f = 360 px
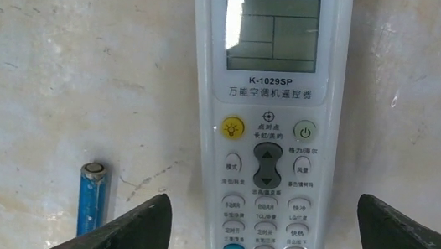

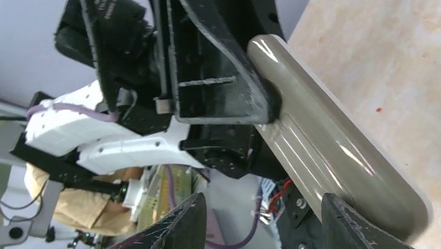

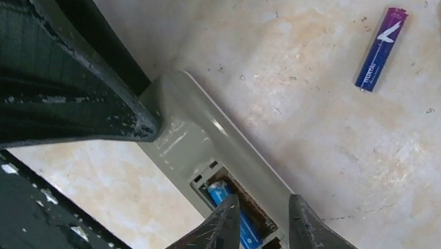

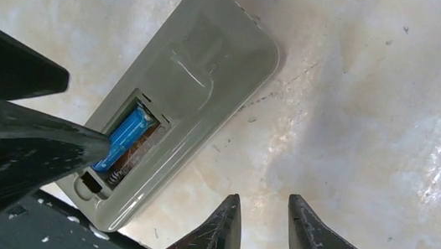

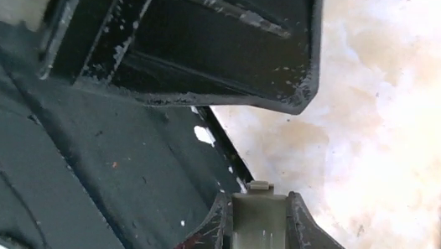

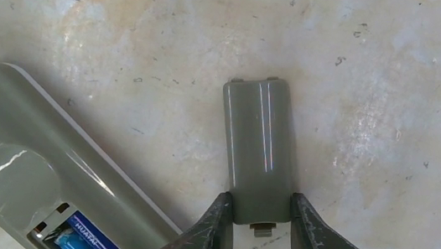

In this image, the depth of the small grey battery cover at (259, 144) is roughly 13.7 cm.
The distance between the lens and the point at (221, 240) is 9.9 cm.
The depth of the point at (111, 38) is 14.4 cm.
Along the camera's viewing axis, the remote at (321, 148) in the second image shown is 15.0 cm out.
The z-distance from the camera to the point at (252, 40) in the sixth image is 13.5 cm.
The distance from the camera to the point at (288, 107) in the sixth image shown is 13.8 cm.
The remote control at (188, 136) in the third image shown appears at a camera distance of 19.9 cm.
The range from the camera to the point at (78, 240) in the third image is 25.3 cm.
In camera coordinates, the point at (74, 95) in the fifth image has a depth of 17.3 cm.
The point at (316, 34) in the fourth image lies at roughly 15.9 cm from the camera.
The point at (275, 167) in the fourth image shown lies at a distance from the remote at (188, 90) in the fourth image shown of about 5.5 cm.
